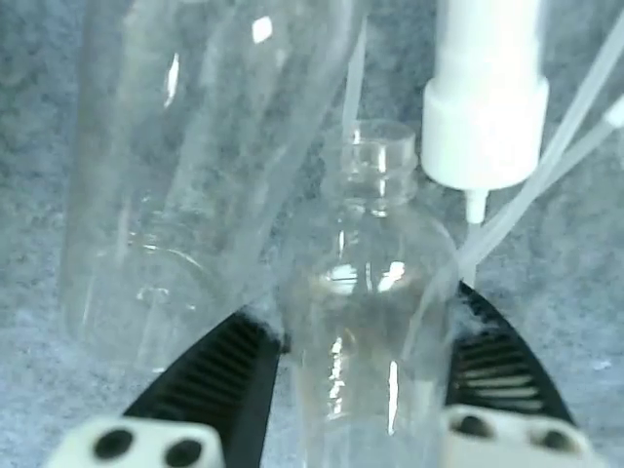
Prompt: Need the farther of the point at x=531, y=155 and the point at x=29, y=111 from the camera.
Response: the point at x=29, y=111

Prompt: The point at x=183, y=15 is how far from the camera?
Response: 9.3 cm

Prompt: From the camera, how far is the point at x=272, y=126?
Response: 10.5 cm

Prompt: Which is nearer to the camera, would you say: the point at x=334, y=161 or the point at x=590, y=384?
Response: the point at x=334, y=161

